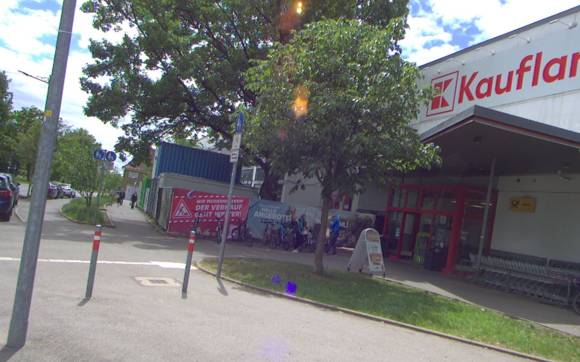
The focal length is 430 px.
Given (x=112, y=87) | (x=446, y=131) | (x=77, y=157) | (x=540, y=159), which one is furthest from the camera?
(x=112, y=87)

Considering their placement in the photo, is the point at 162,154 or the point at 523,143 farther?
the point at 162,154

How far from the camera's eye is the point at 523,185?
57.9ft

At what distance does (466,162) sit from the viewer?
17.0 m

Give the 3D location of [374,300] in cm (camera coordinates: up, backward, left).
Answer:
(-209, -780, -151)

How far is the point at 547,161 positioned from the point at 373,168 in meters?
7.03

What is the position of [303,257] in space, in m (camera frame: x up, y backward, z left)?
(-2.82, -16.37, -0.50)

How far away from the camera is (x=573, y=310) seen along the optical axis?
11595mm

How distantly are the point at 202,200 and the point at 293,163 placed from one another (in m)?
9.28

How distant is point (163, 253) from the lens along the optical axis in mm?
11928

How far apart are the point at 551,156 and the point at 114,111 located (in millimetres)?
16886

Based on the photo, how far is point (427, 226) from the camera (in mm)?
22827

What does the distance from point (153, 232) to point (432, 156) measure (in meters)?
12.7

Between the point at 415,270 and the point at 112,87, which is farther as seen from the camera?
the point at 112,87

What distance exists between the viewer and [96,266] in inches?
319

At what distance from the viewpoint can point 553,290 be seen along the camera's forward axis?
1302 cm

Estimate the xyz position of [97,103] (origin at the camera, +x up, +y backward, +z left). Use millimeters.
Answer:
(3404, -19832, 8822)

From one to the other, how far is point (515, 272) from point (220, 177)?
73.6 feet

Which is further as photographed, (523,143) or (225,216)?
(225,216)

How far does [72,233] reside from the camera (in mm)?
13604

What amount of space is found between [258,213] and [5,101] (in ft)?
221

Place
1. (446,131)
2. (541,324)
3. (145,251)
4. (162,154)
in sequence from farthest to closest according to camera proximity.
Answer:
(162,154) → (446,131) → (145,251) → (541,324)

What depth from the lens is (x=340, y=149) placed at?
9.19 metres
